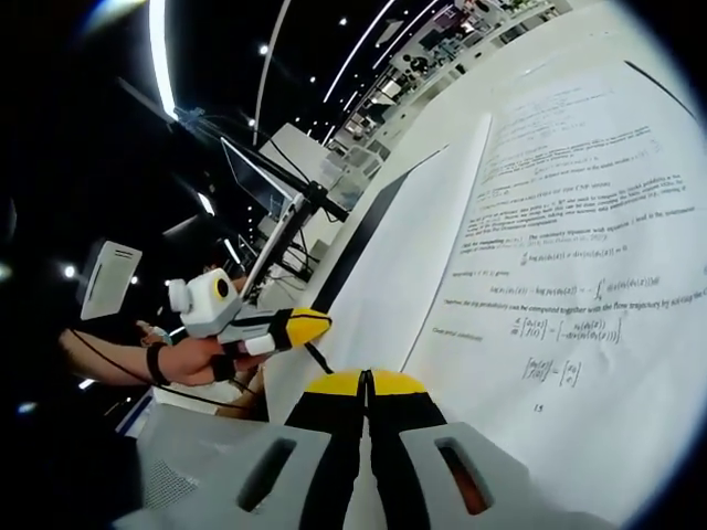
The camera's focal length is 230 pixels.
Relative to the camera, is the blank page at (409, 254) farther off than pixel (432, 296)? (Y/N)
Y
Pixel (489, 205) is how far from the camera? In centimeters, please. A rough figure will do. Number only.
13
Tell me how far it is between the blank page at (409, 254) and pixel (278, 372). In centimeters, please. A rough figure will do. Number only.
28
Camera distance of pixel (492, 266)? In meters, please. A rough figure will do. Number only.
0.10
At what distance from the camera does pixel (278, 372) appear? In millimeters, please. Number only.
330
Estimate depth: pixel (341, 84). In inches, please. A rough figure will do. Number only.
166
